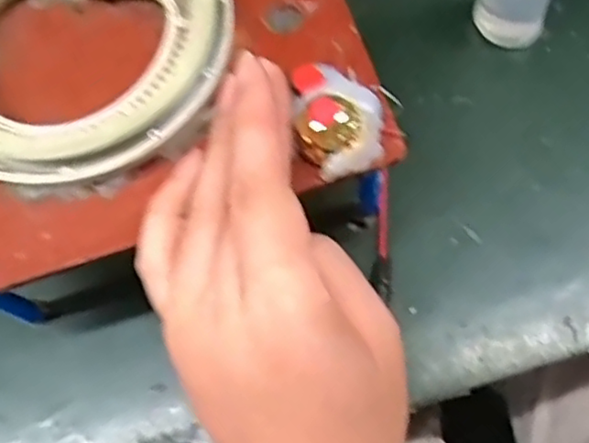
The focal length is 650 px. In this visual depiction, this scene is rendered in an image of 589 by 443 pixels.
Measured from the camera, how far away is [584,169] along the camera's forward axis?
1.096ft

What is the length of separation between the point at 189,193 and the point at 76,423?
0.488 feet

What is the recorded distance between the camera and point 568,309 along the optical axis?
313mm

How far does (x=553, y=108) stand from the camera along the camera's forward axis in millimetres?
349

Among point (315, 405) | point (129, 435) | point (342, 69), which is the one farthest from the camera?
point (129, 435)

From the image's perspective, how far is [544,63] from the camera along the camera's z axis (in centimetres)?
36.2

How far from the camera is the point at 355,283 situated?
0.242m

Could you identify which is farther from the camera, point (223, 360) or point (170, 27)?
point (170, 27)

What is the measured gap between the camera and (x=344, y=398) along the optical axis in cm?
21.4

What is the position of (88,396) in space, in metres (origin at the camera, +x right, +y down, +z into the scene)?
(-0.100, 0.085, 0.326)

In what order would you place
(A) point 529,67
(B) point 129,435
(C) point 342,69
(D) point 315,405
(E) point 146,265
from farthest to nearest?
(A) point 529,67 → (B) point 129,435 → (C) point 342,69 → (E) point 146,265 → (D) point 315,405

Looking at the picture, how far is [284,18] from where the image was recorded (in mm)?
281

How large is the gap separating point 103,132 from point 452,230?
7.05 inches

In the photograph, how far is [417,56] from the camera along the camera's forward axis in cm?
36.6

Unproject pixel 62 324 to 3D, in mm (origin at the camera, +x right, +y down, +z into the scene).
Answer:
(-118, 52, 341)

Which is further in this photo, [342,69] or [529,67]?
[529,67]

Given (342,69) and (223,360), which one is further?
(342,69)

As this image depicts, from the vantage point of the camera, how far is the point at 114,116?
9.78 inches

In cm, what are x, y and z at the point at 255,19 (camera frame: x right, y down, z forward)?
(-1.7, -8.9, 28.2)

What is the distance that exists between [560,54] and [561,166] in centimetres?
7.2

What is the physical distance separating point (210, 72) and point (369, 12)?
0.527 ft

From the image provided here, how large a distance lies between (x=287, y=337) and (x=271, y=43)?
5.31 inches

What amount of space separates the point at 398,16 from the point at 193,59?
0.169 meters
